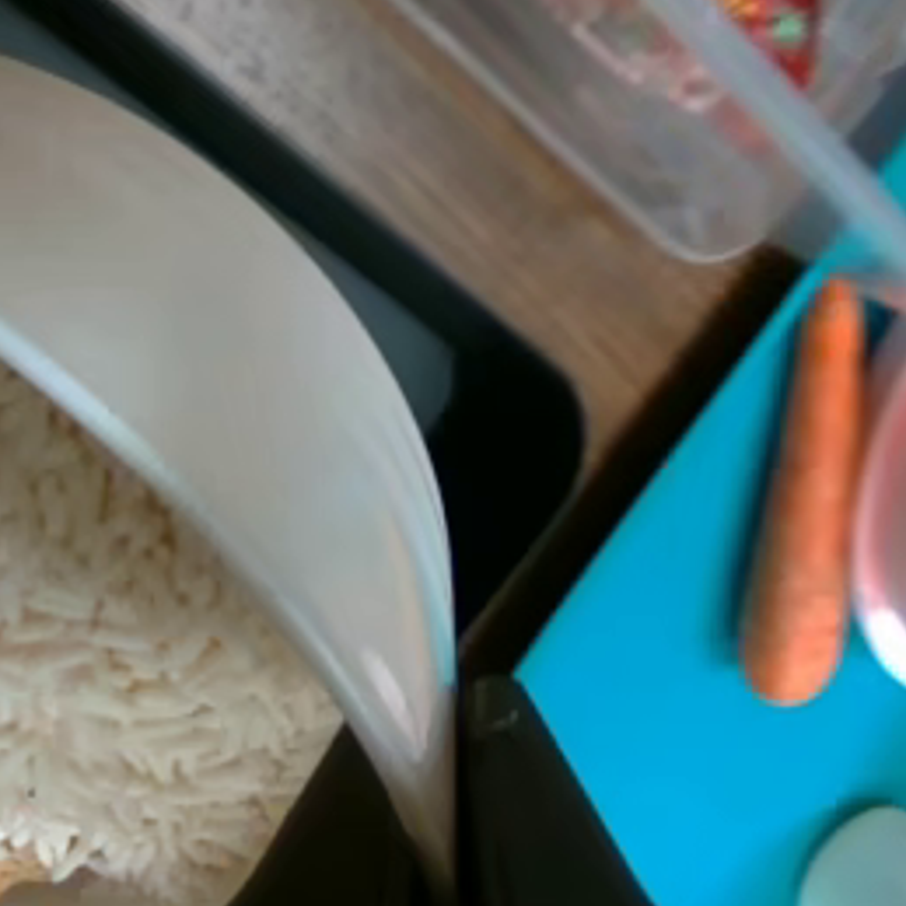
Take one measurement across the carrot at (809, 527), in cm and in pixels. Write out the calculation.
Physical span: about 12.0 cm
Edge pixels: (784, 705), (844, 282)
Span in pixels = sqrt((844 - 784)^2 + (705 - 282)^2) = 427 px
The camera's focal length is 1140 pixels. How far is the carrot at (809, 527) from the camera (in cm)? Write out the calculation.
Distance = focal length * physical span / span in pixels = 1140 * 12.0 / 427 = 32.0 cm
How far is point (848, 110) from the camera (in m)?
0.287
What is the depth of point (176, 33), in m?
0.214
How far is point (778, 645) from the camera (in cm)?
31.2
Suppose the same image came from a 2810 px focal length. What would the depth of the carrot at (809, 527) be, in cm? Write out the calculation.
Distance = focal length * physical span / span in pixels = 2810 * 12.0 / 427 = 79.0 cm
